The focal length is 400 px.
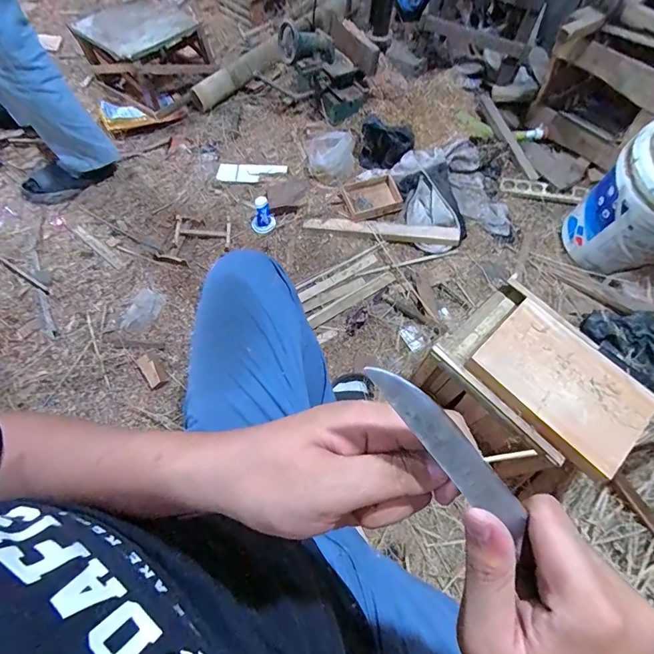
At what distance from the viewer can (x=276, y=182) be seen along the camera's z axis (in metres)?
1.30

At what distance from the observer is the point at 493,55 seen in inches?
61.39

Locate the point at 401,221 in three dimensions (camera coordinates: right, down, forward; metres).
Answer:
(0.226, -0.321, 1.214)

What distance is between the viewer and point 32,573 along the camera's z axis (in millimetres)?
175

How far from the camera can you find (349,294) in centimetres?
113.1

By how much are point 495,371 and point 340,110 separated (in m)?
1.09

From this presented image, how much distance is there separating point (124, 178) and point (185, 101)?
0.44 m

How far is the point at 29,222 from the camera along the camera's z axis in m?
1.12

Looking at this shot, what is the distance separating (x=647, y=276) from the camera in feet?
3.75

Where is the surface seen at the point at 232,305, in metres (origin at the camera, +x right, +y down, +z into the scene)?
(-0.139, -0.031, 0.588)

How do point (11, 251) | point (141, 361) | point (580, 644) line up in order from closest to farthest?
point (580, 644), point (141, 361), point (11, 251)

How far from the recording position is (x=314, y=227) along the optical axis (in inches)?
48.40

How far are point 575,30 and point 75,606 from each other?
153.5 cm

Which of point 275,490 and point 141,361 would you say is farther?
point 141,361

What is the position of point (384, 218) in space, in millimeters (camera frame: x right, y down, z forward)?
(176, -331, 1219)

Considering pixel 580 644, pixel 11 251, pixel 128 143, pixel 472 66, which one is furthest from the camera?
pixel 472 66

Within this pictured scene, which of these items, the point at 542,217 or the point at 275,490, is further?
the point at 542,217

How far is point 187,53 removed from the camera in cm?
154.1

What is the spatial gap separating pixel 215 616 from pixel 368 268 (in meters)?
1.01

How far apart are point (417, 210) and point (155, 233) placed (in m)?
0.78

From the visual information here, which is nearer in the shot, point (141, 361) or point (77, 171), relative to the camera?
point (141, 361)

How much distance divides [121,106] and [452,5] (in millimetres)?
1401

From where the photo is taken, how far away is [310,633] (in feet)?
0.92
